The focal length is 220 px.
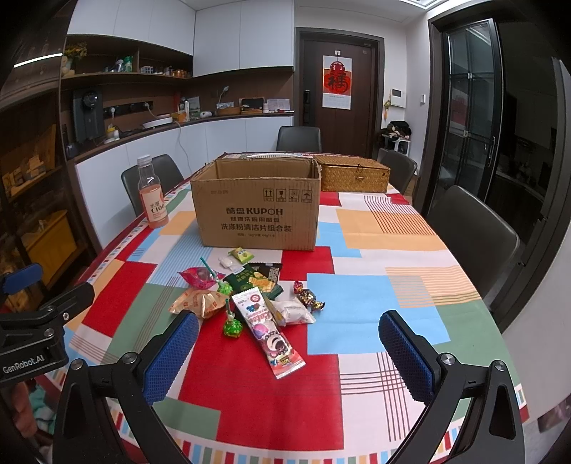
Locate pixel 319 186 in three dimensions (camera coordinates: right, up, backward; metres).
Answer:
(0.051, 0.096, -0.350)

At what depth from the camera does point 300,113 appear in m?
2.111

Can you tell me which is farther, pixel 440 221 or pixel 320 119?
pixel 320 119

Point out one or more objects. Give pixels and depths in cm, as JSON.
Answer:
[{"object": "white packet", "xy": [294, 312], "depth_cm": 27.5}, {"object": "wicker basket", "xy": [352, 173], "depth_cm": 67.2}, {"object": "long pink packet", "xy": [268, 330], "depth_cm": 26.0}, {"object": "open cardboard box", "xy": [257, 209], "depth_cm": 37.7}, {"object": "red packet", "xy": [200, 277], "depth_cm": 31.9}, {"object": "pink drink bottle", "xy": [152, 195], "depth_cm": 46.5}]

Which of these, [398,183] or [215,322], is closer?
[215,322]

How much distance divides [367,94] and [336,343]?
2.689 metres

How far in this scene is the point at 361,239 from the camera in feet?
1.542

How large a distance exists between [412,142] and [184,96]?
2564 mm

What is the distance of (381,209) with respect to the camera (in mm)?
601

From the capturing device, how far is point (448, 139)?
1361 millimetres

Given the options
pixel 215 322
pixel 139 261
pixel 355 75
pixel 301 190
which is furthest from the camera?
pixel 355 75

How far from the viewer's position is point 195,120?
1.701 meters

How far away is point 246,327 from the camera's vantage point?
28.4 centimetres

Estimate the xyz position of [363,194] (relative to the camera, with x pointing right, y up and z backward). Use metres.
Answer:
(0.237, 0.163, -0.662)

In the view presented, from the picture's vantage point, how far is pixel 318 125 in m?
2.268

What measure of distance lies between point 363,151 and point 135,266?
265.9 cm

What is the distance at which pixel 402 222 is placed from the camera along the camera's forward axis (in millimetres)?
540

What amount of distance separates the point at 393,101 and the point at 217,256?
8.207 feet
